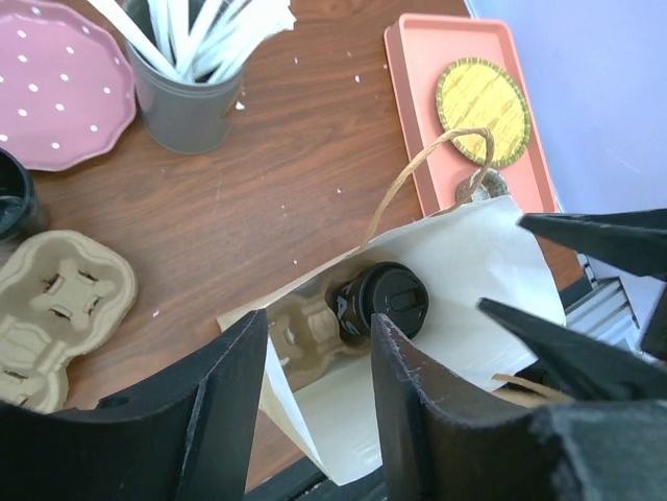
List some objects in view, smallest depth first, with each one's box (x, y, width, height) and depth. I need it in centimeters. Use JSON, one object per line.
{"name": "black cup", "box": [0, 148, 49, 101], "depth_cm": 34.3}
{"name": "white wrapped straw", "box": [148, 0, 26, 65], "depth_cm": 36.1}
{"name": "white wrapped straw", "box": [89, 0, 92, 81], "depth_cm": 37.2}
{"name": "white wrapped straw", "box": [196, 0, 51, 56], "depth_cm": 37.4}
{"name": "white wrapped straw", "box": [157, 0, 33, 64], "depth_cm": 37.9}
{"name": "white wrapped straw", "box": [176, 0, 47, 75], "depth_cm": 38.8}
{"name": "gray cup", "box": [124, 0, 119, 154], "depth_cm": 41.0}
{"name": "black cup", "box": [334, 262, 94, 79], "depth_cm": 42.7}
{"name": "purple polka dot plate", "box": [0, 0, 137, 171], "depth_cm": 44.8}
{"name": "pink tray", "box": [385, 14, 173, 201], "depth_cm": 62.6}
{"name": "yellow round coaster", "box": [437, 57, 95, 111], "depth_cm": 63.5}

